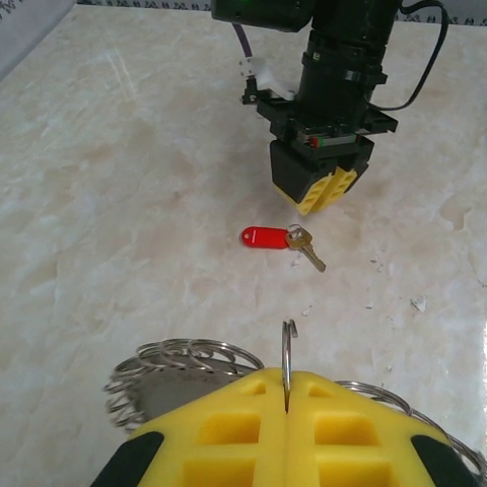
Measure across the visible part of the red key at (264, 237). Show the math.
True size: about 4.2 cm
Edge pixels: (241, 237), (285, 237)
Size in the image = 285 - 241 = 44 px
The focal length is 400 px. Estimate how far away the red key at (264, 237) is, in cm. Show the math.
Depth = focal length * true size / size in the image = 400 * 4.2 / 44 = 38.2 cm
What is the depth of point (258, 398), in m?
0.08
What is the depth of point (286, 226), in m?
0.40
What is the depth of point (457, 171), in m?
0.42
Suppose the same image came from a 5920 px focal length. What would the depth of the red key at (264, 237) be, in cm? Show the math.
Depth = focal length * true size / size in the image = 5920 * 4.2 / 44 = 565.1 cm
